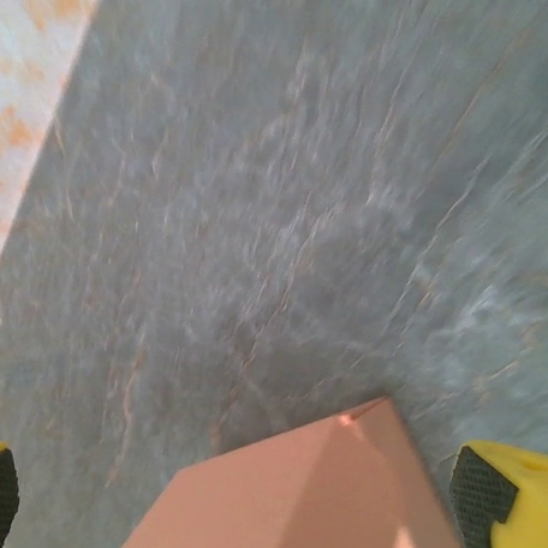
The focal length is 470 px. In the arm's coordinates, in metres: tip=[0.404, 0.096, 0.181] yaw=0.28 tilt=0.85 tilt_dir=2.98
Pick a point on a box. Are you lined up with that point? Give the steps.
Box: at (310, 505)
Going straight down, the gripper lands at: (496, 331)
Offset right in the image ≈ -0.039 m
Offset up in the image ≈ -0.065 m
Image right, in the arm's axes = (cos(yaw), sin(yaw)) = (cos(0.28), sin(0.28)) = (0.961, 0.276)
Image up, in the arm's axes = (-sin(yaw), cos(yaw)) = (-0.276, 0.961)
Move = offset right × image right + offset up × image up = -0.039 × (0.961, 0.276) + (-0.065) × (-0.276, 0.961) = (-0.020, -0.073) m
Target = tip + move = (0.404, 0.096) + (-0.020, -0.073) = (0.384, 0.023) m
Distance to move = √((-0.020)² + (-0.073)²) = 0.076 m
Lined up (within 0.02 m)? 0.076 ≥ 0.02, so no
